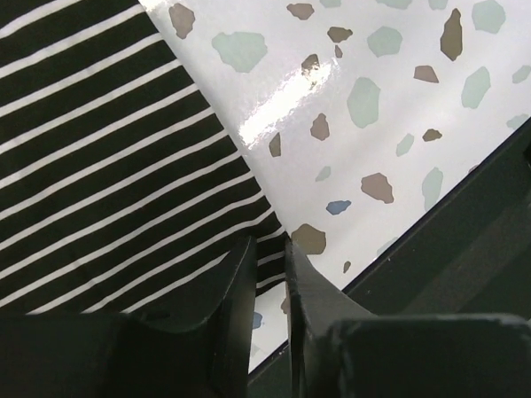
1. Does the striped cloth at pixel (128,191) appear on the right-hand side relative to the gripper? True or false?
False
